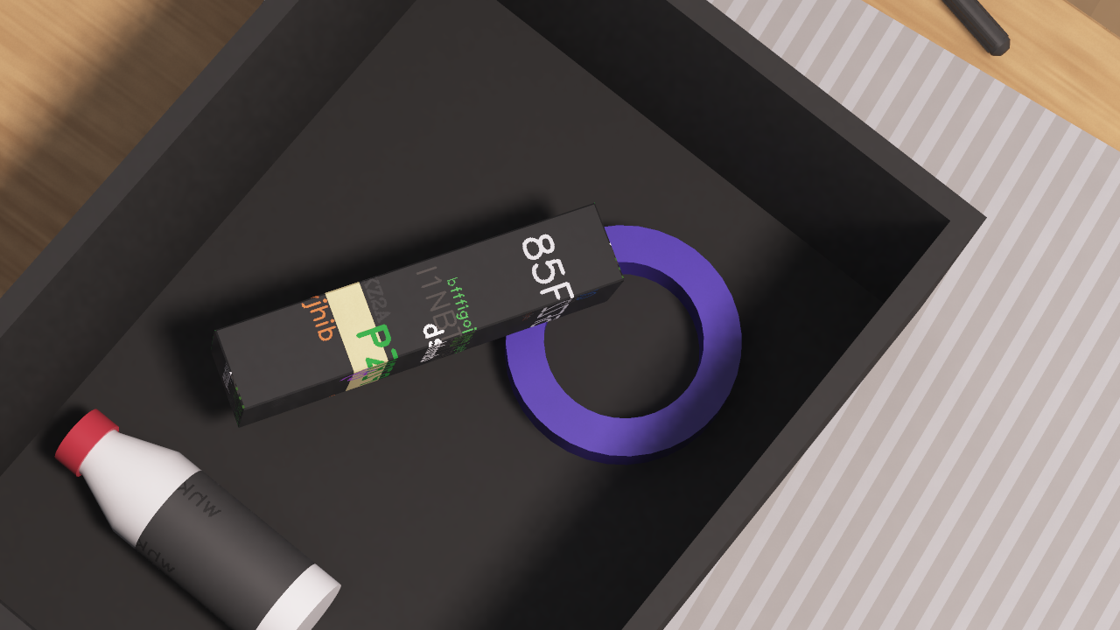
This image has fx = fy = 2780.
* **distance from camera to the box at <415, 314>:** 126 centimeters.
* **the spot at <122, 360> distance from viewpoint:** 133 centimeters.
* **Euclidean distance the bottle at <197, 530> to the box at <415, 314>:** 14 centimeters.
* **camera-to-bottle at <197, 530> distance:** 127 centimeters.
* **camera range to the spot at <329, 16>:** 126 centimeters.
